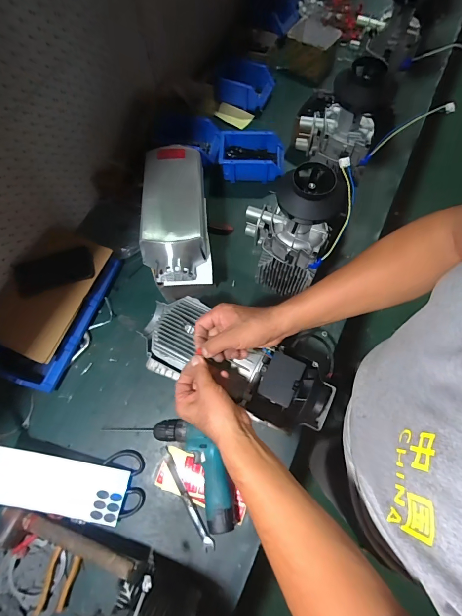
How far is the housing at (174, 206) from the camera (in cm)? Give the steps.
Edge pixels: (167, 146), (179, 285)
Actual size parallel to the image plane ≈ 32.3 cm
Size in the image = √((179 − 167)² + (285 − 146)²) = 140 px
Focal length ≈ 310 px
Distance = focal length × actual size ÷ size in the image = 310 × 32.3 ÷ 140 = 71.5 cm
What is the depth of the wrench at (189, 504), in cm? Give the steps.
Edge pixels: (164, 449), (214, 549)
Actual size parallel to the image plane ≈ 22.3 cm
Size in the image = √((214 − 164)² + (549 − 449)²) = 112 px
Distance = focal length × actual size ÷ size in the image = 310 × 22.3 ÷ 112 = 61.7 cm
